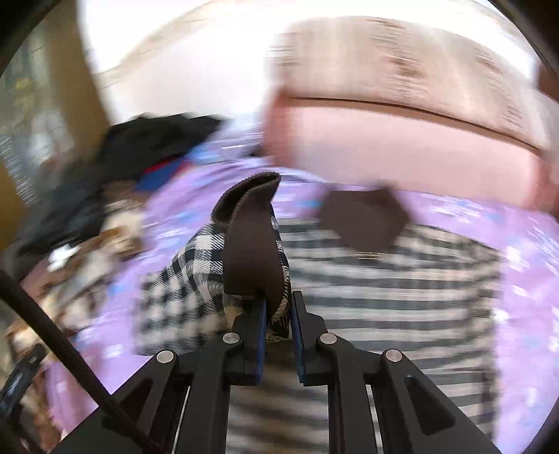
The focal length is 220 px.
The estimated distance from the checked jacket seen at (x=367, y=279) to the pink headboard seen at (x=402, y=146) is 0.286 m.
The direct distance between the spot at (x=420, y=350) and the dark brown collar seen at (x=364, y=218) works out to 0.206 m.
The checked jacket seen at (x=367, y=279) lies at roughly 0.252 m from the camera.
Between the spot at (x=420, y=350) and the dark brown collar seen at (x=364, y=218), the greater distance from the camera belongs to the dark brown collar seen at (x=364, y=218).
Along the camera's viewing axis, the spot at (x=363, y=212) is 0.313 m out.
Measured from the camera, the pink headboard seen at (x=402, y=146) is 0.342 m away.
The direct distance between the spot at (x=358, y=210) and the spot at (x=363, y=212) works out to 0.009 m.
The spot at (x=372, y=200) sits 0.323 m from the camera.
